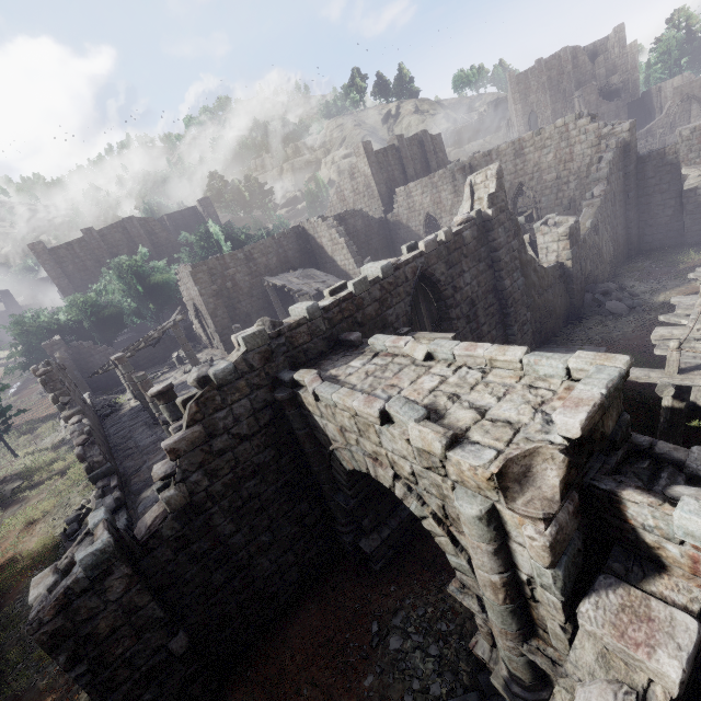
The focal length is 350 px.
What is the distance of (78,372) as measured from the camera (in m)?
27.8

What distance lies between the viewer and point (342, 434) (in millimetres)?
6199

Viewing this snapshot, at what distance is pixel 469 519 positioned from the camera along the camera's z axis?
3.79m

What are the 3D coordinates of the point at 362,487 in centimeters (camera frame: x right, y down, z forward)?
(25, 301, 769)

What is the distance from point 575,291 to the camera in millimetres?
16250

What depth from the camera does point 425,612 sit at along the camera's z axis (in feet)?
22.9

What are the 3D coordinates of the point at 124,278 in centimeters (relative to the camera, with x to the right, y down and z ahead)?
(-2164, -686, 3353)

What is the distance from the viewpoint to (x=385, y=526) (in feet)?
27.3

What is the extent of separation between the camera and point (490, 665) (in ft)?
17.9

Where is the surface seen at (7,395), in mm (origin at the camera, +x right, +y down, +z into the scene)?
(-37626, 4981, 38406)

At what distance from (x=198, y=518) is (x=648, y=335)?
53.5ft

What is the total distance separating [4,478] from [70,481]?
4977 millimetres

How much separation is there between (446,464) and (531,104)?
90459 millimetres

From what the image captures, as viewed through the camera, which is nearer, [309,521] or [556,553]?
[556,553]

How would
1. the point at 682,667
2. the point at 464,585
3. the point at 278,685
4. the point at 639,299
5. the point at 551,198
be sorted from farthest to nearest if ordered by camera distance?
1. the point at 551,198
2. the point at 639,299
3. the point at 278,685
4. the point at 464,585
5. the point at 682,667

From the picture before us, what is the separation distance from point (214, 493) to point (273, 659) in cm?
371

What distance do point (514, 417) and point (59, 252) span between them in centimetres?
4886

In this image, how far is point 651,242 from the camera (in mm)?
22031

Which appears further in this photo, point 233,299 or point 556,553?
point 233,299

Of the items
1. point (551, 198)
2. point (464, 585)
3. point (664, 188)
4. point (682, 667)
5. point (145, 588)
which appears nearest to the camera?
point (682, 667)

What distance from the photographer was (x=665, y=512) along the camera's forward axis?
3.19m

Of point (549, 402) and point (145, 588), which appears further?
point (145, 588)

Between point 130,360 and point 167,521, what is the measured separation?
29.5m
